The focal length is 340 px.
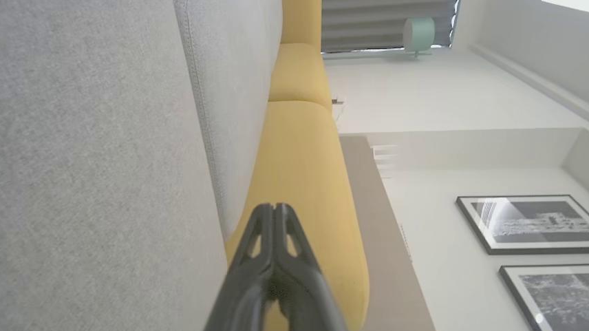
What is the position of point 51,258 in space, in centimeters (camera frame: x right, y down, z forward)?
(-12.0, 4.6, 15.4)

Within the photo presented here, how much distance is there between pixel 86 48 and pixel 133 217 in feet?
0.371

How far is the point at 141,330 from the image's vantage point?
23.1 centimetres

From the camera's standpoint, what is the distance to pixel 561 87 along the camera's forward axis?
2.559 metres

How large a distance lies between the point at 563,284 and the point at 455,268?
416 millimetres

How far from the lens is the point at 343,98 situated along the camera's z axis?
256.4cm

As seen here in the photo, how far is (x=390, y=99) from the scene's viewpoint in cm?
251.2

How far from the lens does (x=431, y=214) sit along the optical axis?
1843mm

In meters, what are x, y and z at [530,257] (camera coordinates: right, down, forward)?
(1.073, 0.417, 1.552)

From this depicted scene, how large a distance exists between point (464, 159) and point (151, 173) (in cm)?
223.8

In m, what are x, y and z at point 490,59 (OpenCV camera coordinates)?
(1.840, -0.994, 3.302)

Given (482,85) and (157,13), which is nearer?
(157,13)

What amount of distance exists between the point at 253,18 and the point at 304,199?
1.775 feet

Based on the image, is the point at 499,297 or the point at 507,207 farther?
the point at 507,207

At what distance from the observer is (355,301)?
0.803m

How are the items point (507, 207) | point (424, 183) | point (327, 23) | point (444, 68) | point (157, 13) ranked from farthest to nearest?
point (327, 23) → point (444, 68) → point (424, 183) → point (507, 207) → point (157, 13)

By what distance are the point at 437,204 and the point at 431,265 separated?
0.473 meters

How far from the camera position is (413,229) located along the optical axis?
1.740m

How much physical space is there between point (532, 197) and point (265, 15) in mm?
1706

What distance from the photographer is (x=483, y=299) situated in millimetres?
1378

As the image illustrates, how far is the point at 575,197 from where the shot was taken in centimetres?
192.5

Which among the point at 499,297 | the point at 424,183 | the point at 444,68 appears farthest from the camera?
the point at 444,68

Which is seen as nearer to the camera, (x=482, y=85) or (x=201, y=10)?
(x=201, y=10)
